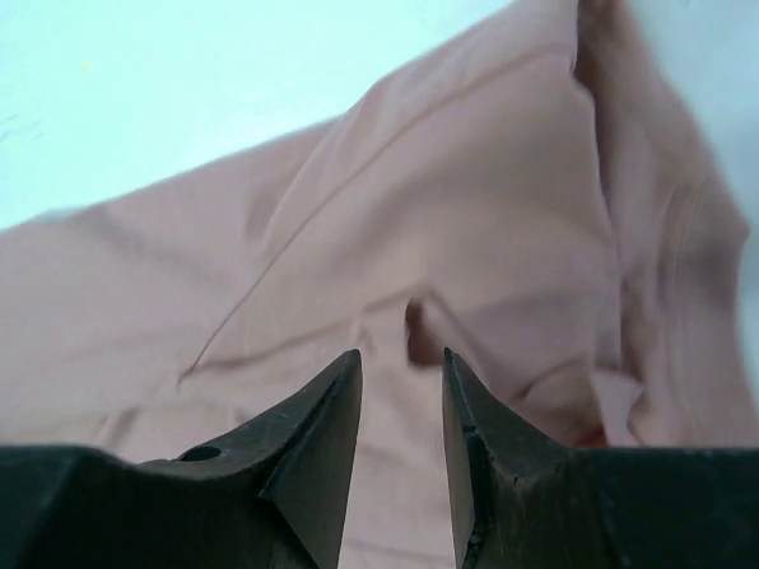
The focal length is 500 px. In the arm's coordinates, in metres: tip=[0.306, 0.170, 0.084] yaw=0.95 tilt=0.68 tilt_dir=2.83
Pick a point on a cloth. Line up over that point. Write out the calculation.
Cloth: at (518, 203)
Going straight down, the gripper lands at: (438, 319)
Offset right in the picture ≈ 0.029 m
Offset up in the picture ≈ 0.045 m
Picture right, in the arm's axes = (cos(yaw), sin(yaw)) = (cos(0.95), sin(0.95)) = (0.582, 0.813)
Picture up, in the arm's axes = (-sin(yaw), cos(yaw)) = (-0.813, 0.582)
Move = offset right · picture right + offset up · picture up = 0.029 · (0.582, 0.813) + 0.045 · (-0.813, 0.582) = (-0.020, 0.050) m
Target = tip + move = (0.306, 0.170) + (-0.020, 0.050) = (0.286, 0.220) m
Distance to move = √((-0.020)² + 0.050²) = 0.054 m
Lined up before moving (within 0.02 m)? 0.054 ≥ 0.02, so no
